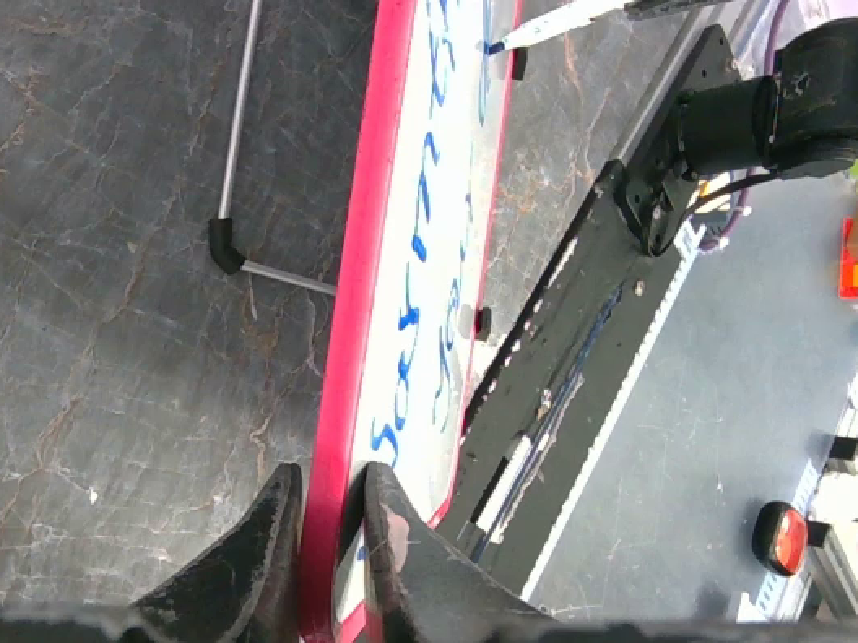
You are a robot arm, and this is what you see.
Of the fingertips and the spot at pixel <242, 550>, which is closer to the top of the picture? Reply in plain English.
The fingertips are nearer the top of the picture than the spot at pixel <242, 550>.
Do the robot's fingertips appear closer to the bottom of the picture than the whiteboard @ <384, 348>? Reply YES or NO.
YES.
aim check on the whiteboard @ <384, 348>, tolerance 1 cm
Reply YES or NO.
NO
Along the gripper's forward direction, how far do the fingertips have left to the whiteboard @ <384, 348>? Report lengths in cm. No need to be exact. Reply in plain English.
Still 1 cm.
